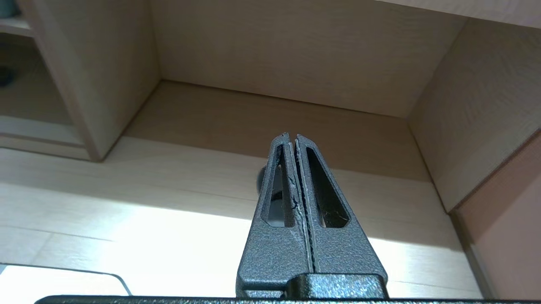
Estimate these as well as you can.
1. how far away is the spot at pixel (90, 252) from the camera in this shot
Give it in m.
0.698
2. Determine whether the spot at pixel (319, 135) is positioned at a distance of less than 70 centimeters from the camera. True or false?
False
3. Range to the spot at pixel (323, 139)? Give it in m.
1.113
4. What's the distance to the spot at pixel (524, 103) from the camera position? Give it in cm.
70.0
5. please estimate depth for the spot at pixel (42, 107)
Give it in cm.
92.9
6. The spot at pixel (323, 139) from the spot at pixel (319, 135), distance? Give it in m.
0.030
